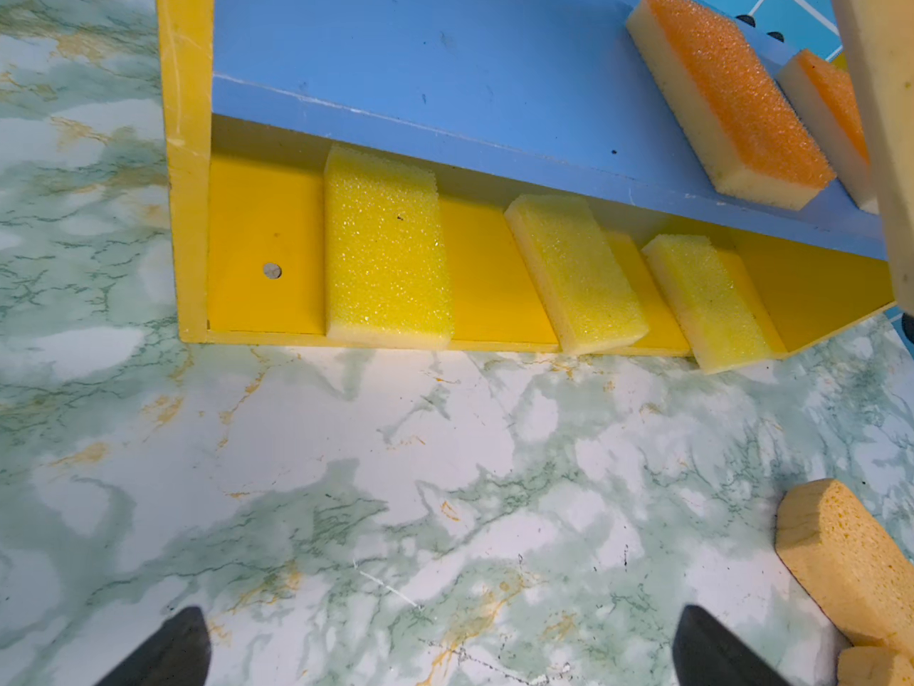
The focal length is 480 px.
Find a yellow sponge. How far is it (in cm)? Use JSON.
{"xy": [388, 287], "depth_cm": 26.4}
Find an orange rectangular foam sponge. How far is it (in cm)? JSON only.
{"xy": [819, 91], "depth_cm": 32.1}
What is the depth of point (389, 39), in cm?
16.9
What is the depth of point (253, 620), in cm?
20.2
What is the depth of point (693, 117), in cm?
23.1
